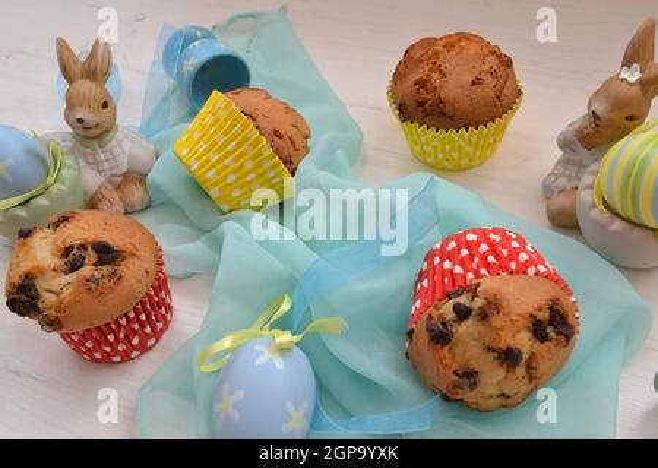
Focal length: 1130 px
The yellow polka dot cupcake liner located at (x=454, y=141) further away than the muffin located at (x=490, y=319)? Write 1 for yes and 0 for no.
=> 1
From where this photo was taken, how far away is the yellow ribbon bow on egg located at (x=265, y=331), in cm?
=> Roughly 48.8 cm.
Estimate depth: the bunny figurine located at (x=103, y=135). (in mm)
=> 576 mm from the camera.
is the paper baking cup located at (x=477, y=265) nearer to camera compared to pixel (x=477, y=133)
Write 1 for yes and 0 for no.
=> 1
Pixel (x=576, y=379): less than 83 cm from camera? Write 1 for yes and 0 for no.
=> 1
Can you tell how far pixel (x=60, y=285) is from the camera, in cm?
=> I'd estimate 48.8 cm.
